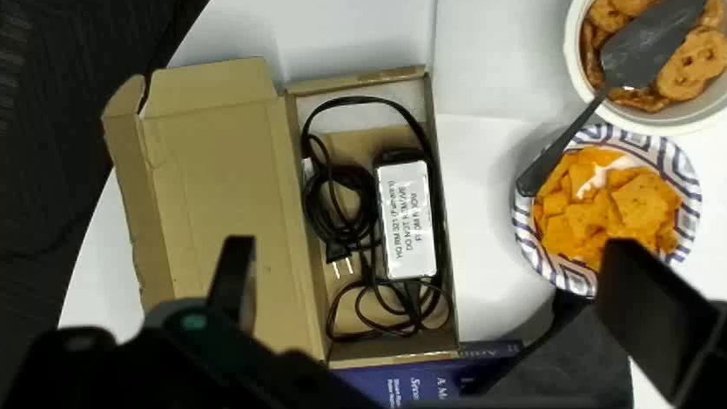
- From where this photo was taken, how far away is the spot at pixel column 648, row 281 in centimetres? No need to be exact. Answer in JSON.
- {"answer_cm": 14}
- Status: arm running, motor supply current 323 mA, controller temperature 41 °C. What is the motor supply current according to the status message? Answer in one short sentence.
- The motor supply current is 323 mA.
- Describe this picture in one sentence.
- An open cardboard box holding a labelled power adapter and coiled black cables sits on a white table beside two bowls of snacks, with dark parts of a gripper in the foreground.
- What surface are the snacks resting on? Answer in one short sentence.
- They are on a white table.
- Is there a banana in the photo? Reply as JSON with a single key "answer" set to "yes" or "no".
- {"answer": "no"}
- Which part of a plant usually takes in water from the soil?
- The roots
